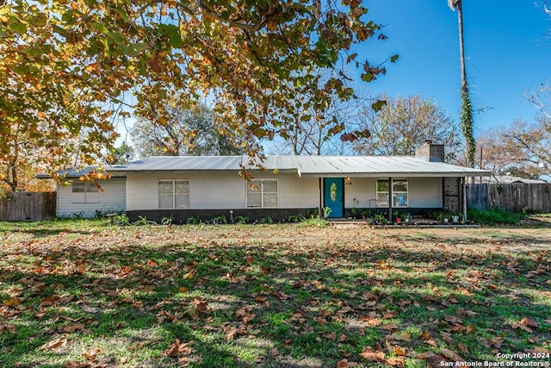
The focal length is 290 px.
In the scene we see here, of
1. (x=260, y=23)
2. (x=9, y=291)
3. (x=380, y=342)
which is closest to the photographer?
(x=380, y=342)

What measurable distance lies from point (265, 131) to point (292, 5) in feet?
4.64

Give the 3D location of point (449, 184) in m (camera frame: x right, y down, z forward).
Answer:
(8.85, 0.00, 14.70)

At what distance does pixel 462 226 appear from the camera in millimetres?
12500

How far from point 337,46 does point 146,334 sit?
360 cm

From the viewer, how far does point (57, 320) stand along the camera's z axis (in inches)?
131

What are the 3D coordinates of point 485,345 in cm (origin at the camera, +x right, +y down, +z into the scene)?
(201, 153, 276)

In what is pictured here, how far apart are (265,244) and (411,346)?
5504mm

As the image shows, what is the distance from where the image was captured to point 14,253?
6746mm

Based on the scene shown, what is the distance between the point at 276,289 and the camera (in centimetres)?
434

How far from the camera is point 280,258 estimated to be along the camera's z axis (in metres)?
6.31

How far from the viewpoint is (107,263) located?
588 centimetres

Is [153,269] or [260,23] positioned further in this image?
[153,269]

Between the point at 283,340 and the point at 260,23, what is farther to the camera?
the point at 260,23

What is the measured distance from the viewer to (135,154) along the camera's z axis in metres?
27.9

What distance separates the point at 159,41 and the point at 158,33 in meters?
0.08

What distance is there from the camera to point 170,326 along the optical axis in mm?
3162

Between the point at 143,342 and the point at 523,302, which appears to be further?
the point at 523,302

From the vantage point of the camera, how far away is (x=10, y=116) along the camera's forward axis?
5.35 meters

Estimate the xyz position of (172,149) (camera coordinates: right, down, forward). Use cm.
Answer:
(-239, -80, 673)

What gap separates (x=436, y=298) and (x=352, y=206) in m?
10.7

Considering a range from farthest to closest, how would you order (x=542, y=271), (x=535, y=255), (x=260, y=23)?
(x=535, y=255)
(x=542, y=271)
(x=260, y=23)

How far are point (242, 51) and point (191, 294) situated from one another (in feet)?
11.9
